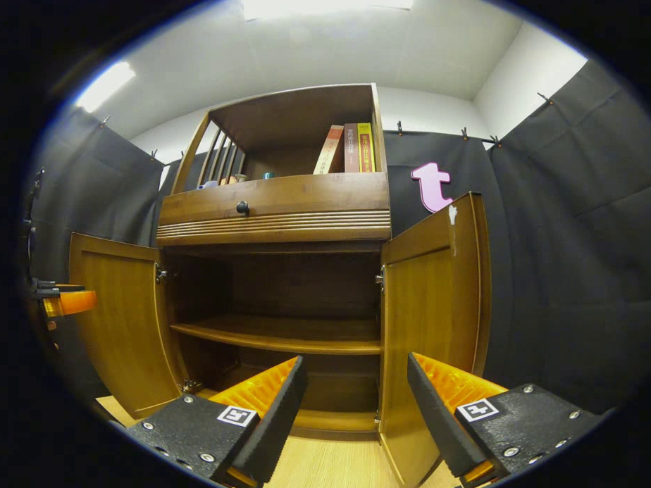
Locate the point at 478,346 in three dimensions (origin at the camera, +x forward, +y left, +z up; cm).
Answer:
(11.0, -9.9, -7.7)

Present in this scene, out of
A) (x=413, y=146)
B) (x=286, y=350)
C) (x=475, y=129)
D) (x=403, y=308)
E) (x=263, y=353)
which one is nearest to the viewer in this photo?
(x=403, y=308)

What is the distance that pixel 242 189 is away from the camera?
0.46 meters

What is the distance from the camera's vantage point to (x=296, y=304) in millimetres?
825

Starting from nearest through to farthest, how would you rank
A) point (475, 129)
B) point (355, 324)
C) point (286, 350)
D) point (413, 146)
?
point (286, 350), point (355, 324), point (413, 146), point (475, 129)

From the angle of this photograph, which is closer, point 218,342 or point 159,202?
point 218,342

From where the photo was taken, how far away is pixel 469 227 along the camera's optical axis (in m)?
0.13

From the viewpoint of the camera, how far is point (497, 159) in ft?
3.07

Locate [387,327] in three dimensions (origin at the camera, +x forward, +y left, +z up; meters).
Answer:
(0.370, -0.110, -0.171)

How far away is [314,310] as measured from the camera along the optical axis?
2.655 ft

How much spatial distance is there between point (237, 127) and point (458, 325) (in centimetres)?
102.6

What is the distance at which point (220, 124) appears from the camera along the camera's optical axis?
750mm

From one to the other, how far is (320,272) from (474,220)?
0.73 meters

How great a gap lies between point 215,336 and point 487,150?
1.64 m

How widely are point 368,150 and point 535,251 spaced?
0.83m

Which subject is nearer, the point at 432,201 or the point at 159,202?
the point at 432,201

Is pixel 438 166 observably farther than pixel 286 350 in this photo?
Yes

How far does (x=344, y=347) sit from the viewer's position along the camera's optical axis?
42.0 centimetres

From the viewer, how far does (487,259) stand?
120mm

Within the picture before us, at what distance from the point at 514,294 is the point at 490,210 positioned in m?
0.47

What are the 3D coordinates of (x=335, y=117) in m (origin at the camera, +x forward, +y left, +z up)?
(0.754, -0.024, 0.560)

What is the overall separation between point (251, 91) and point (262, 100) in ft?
6.47

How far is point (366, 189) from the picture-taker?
0.43 meters
